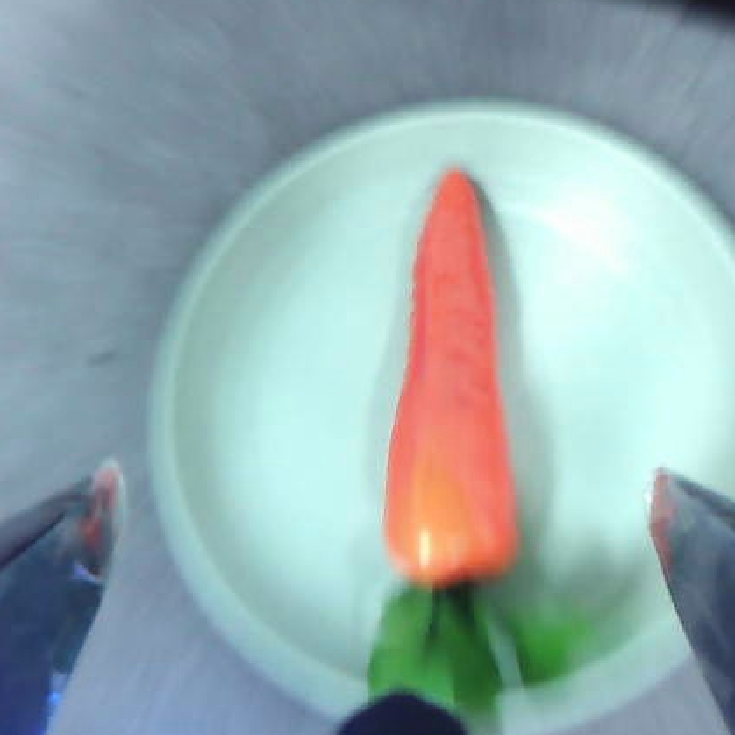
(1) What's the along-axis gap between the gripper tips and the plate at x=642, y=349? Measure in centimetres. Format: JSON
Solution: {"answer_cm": 12.5}
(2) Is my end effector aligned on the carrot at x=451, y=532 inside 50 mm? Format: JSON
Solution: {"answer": false}
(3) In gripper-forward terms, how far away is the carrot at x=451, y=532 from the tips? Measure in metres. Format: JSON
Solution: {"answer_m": 0.076}
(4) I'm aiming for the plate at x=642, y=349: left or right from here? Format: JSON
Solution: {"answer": "right"}
